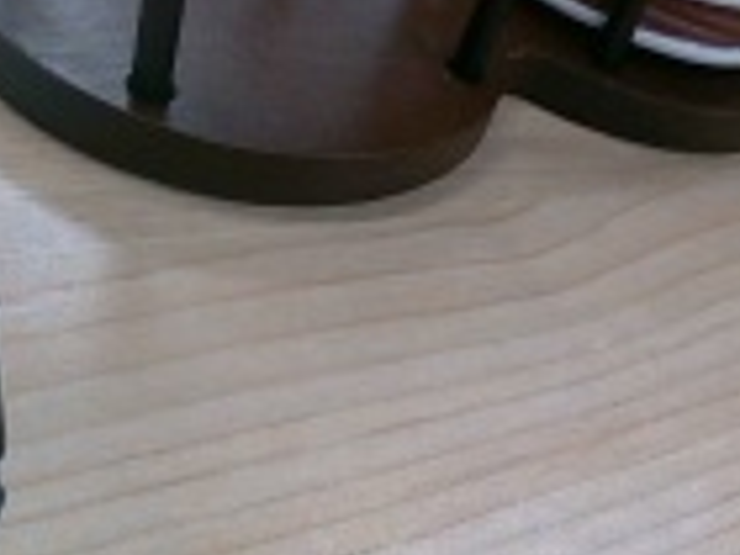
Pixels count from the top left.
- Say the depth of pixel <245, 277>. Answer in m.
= 0.176
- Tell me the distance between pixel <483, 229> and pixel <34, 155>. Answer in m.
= 0.077
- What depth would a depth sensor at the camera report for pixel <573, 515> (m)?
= 0.160
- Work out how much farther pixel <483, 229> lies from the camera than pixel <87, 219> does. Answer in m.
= 0.027
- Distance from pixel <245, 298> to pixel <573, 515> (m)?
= 0.057
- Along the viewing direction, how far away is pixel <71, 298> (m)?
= 0.163
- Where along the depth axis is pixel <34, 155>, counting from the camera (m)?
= 0.183
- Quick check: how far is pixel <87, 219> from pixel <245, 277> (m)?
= 0.026
